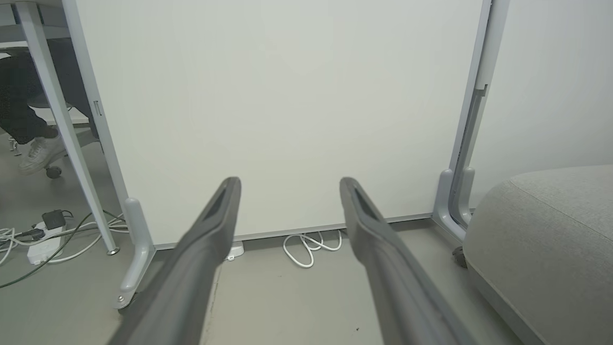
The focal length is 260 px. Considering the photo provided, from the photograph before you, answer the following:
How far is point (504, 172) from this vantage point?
88.0cm

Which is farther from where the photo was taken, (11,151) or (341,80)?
(11,151)

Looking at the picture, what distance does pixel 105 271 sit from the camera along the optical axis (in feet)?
2.530

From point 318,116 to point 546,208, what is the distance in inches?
20.04

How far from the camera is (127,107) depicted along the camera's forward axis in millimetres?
599

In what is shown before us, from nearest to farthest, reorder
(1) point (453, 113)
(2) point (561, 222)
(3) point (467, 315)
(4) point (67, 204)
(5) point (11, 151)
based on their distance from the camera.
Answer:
(2) point (561, 222) → (3) point (467, 315) → (1) point (453, 113) → (4) point (67, 204) → (5) point (11, 151)

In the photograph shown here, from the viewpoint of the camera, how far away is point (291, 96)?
65.5 cm

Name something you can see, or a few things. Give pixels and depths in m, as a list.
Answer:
- table leg (66,137): 0.698 m
- grey seat (569,233): 0.422 m

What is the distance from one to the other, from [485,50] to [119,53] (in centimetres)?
92.5

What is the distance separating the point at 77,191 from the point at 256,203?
44.40 inches

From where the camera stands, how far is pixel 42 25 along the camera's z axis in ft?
2.010

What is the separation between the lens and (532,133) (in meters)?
0.831

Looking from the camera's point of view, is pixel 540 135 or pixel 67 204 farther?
pixel 67 204

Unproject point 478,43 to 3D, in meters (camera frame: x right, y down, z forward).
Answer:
(0.459, -0.346, 0.681)

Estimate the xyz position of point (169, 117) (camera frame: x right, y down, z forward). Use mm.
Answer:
(-338, -137, 625)

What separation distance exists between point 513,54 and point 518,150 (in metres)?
0.319

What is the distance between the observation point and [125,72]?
566 mm

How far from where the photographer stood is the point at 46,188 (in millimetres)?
1294
